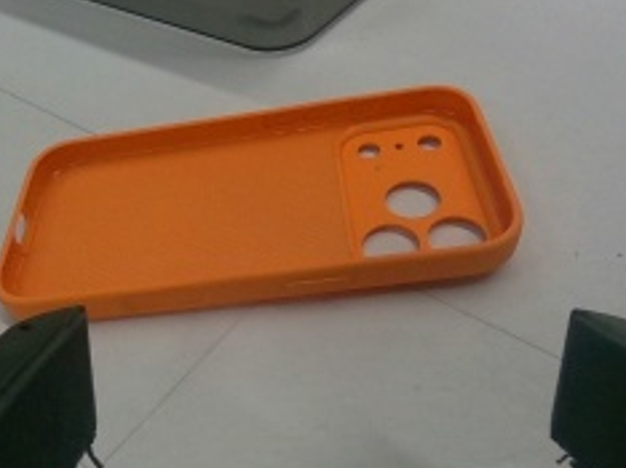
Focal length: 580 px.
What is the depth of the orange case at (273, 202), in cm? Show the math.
Real span ≈ 15.5 cm
Opposite edges: (5, 235), (507, 174)
Apparent span = sqrt((507 - 5)^2 + (235 - 174)^2) = 506 px
Distance from the camera = focal length * real span / apparent span = 580 * 15.5 / 506 = 17.8 cm
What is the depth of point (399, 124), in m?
0.201
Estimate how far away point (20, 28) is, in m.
0.291
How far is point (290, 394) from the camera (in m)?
0.151
